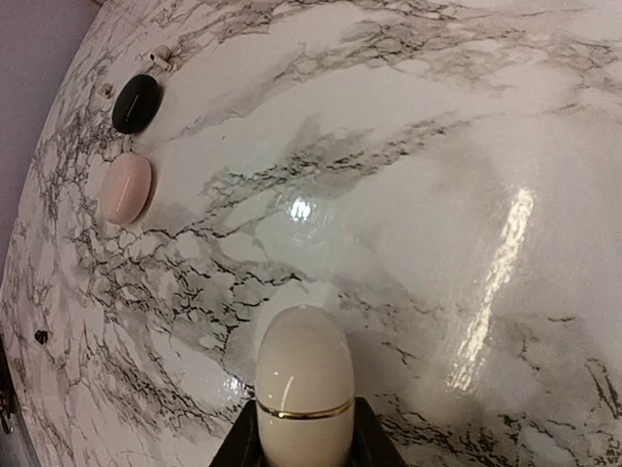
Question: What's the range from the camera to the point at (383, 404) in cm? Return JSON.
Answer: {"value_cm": 10.4}

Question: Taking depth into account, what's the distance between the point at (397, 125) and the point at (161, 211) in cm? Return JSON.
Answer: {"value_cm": 14.3}

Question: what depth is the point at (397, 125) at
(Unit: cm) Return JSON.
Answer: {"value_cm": 12.4}

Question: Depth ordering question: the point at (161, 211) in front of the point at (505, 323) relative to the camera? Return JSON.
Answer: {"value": false}

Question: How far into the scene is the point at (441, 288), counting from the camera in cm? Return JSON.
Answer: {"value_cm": 10.4}

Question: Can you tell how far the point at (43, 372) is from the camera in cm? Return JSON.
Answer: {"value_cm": 28.6}

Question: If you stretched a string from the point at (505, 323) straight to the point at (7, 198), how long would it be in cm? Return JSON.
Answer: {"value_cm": 84.5}

